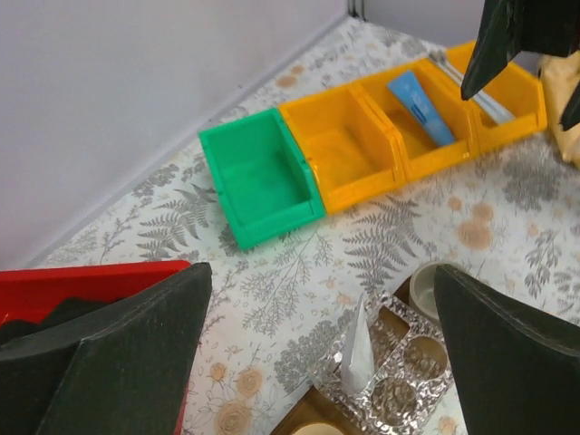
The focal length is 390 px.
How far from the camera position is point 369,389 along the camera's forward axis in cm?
31.0

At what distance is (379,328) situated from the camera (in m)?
0.337

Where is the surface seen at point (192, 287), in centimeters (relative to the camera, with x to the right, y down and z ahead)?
(-3.2, 2.3, 13.3)

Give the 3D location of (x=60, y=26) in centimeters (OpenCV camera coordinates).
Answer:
(-27.1, -22.7, 49.1)

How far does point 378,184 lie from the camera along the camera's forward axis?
52.0 centimetres

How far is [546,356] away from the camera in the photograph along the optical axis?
69 mm

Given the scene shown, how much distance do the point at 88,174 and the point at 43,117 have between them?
10.3 centimetres

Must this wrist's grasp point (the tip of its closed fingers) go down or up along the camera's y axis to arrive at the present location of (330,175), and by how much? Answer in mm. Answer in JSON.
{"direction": "up", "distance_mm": 84}

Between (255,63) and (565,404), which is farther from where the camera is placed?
(255,63)

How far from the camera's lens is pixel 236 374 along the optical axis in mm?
440

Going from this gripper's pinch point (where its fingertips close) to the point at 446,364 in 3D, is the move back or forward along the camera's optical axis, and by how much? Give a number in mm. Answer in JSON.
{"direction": "forward", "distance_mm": 161}

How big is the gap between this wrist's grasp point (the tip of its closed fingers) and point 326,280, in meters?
0.347

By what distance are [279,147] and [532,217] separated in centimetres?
38.3

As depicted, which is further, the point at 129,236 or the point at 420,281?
the point at 129,236

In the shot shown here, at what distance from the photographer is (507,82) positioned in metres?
0.565

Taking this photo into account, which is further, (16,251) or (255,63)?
(255,63)

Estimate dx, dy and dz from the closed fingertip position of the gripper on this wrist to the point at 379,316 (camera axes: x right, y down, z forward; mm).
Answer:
(67, 69, 193)

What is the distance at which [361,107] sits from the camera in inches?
21.84

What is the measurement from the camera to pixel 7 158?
1.689 ft

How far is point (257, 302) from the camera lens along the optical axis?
48.8 cm

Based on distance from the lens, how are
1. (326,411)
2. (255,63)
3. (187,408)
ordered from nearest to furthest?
(326,411), (187,408), (255,63)

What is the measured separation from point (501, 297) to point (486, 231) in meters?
0.438

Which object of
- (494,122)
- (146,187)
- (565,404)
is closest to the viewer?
(565,404)

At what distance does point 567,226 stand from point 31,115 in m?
0.697

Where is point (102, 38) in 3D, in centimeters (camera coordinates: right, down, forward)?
(-24.1, -23.2, 53.1)

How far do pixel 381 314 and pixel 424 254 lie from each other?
0.576ft

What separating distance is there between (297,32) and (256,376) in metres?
0.663
